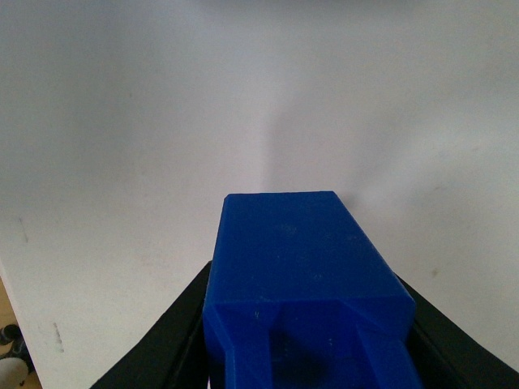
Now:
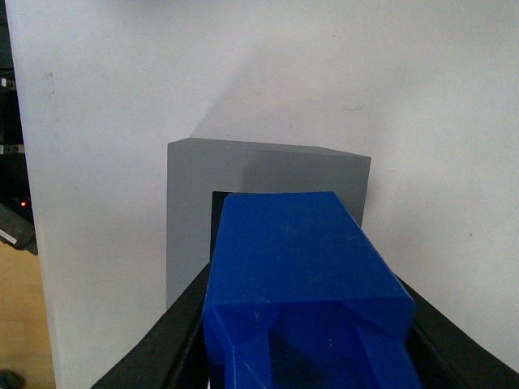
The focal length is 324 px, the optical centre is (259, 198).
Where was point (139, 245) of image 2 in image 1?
out of view
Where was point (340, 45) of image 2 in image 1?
out of view
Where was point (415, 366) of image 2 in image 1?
on the gripper
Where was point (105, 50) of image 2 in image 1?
out of view
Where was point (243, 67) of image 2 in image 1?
out of view
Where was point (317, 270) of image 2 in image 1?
on the gripper
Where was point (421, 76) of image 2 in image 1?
out of view
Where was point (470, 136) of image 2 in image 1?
out of view
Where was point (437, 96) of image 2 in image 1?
out of view
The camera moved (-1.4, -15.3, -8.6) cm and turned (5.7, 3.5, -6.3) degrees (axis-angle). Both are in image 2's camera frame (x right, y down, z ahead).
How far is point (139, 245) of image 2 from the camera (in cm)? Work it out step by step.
Match in image 1: out of view, so can't triangulate
Estimated depth ≈ 21.7 cm
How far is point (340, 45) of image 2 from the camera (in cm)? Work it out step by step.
Match in image 1: out of view, so can't triangulate
Estimated depth ≈ 20.8 cm
